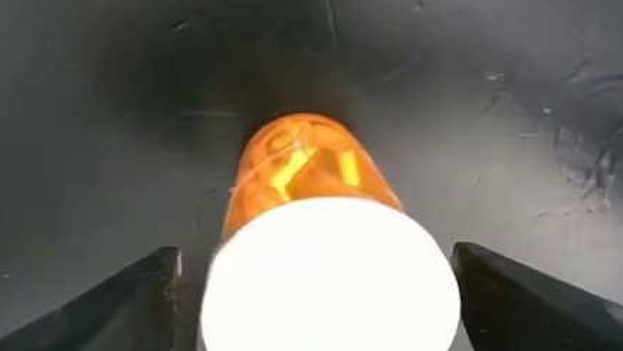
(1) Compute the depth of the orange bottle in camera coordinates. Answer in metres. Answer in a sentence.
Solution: The depth is 0.084 m.
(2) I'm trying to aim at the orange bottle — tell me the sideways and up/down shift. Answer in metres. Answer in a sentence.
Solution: Slide 0.005 m to the left and 0.014 m up.
